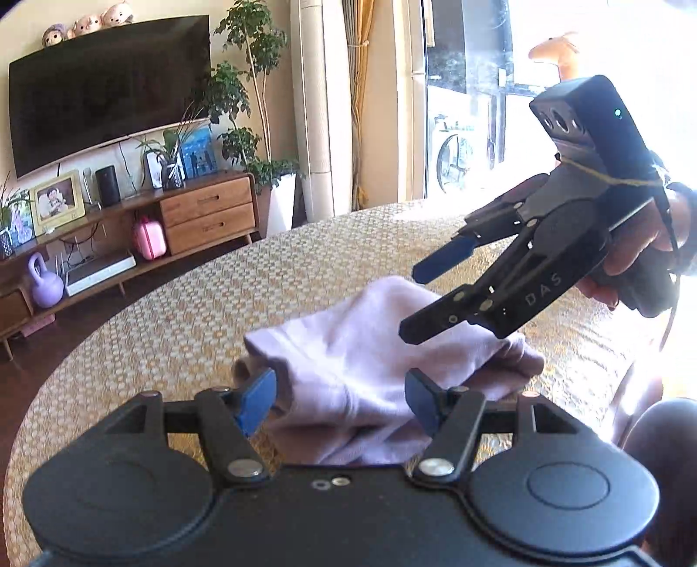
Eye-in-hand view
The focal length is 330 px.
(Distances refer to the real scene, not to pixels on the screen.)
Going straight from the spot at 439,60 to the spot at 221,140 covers 132.2 centimeters.
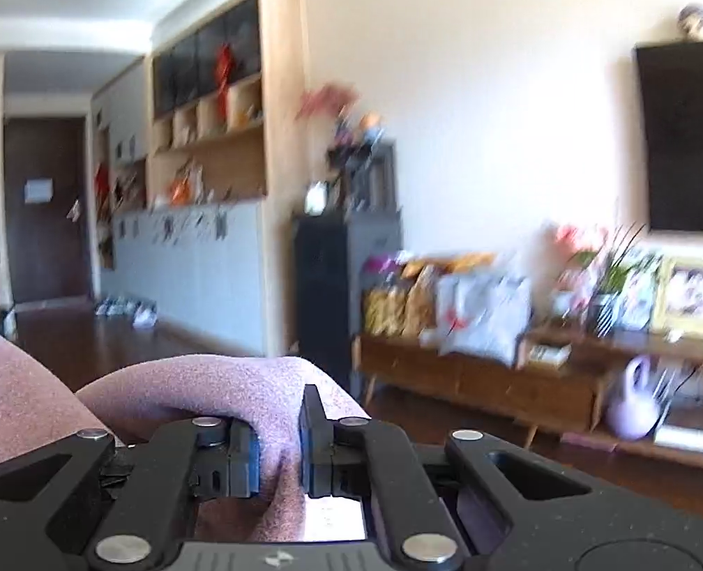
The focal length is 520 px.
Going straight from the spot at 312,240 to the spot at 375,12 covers 119.5 centimeters.
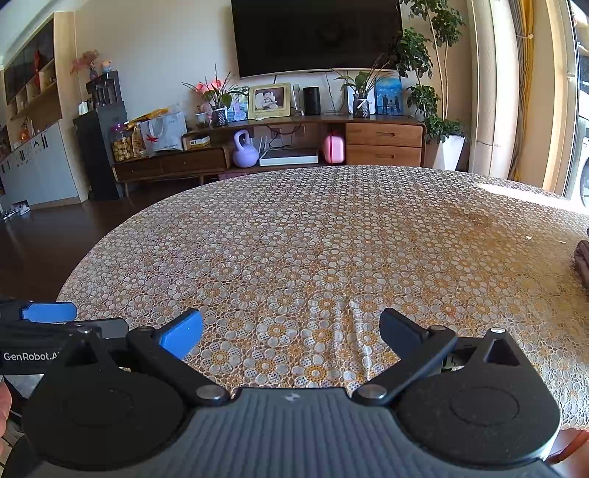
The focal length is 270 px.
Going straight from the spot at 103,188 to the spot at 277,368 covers 256.6 centimeters.
